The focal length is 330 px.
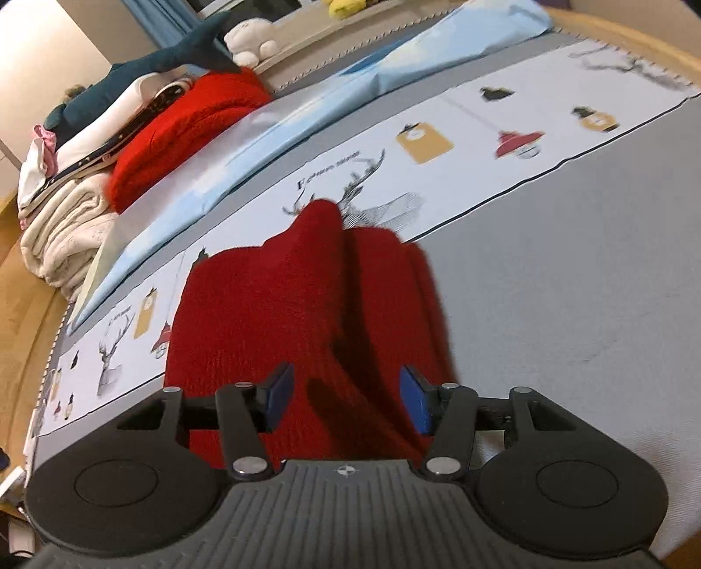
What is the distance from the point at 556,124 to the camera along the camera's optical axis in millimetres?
334

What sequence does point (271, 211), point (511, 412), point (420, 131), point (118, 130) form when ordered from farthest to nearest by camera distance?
point (118, 130) > point (271, 211) > point (420, 131) > point (511, 412)

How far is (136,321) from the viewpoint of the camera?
0.602m

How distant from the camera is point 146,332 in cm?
54.7

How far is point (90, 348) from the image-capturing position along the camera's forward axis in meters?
0.690

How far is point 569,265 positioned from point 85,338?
1.125 m

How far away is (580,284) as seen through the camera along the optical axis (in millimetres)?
223

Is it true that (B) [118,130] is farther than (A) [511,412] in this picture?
Yes

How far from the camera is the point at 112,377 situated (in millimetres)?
532

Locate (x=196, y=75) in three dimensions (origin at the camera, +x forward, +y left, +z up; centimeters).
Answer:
(80.3, 48.7, 70.2)

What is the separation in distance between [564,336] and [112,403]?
69.2cm

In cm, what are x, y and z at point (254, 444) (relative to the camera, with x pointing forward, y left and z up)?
(6.4, 2.0, -3.3)

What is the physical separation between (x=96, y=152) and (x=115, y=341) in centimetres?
65.3

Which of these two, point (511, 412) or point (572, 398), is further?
point (572, 398)

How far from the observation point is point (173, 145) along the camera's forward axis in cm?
73.3

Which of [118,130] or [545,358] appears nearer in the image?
[545,358]

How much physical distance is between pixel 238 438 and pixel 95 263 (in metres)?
1.106

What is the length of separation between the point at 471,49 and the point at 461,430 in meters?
0.799

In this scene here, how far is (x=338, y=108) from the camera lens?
63.2 cm

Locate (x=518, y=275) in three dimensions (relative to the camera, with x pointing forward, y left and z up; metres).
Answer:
(0.259, -0.149, 0.015)

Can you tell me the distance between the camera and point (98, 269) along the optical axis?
2.694 feet

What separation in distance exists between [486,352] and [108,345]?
0.787 metres

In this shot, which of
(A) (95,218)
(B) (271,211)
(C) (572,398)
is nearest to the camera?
(C) (572,398)
